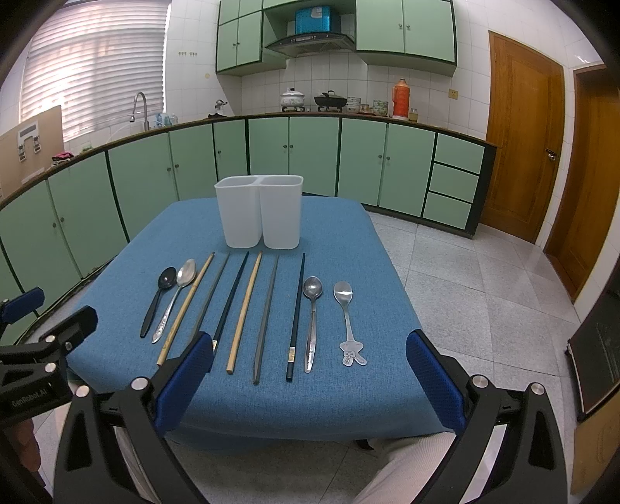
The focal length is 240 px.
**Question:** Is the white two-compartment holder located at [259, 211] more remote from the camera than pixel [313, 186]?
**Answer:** No.

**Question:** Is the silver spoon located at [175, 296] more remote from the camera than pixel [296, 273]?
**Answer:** No.

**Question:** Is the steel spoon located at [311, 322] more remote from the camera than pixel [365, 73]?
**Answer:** No.

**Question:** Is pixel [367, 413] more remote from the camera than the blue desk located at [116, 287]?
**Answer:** No.

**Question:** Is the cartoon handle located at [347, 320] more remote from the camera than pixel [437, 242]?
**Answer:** No.

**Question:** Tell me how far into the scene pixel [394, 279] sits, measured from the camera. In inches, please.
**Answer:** 14.3 inches.

